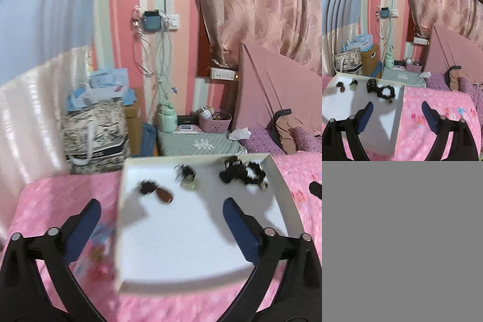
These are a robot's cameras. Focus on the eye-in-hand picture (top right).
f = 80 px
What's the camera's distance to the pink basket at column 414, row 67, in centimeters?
82.7 centimeters
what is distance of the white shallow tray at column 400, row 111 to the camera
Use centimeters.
20.6 centimeters
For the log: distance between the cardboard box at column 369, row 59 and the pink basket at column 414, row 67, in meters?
0.475 meters
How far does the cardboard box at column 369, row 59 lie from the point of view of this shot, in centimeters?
66.9 centimeters
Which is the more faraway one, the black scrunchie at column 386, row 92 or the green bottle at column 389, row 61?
the green bottle
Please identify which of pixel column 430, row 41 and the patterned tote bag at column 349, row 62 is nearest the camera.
the patterned tote bag at column 349, row 62
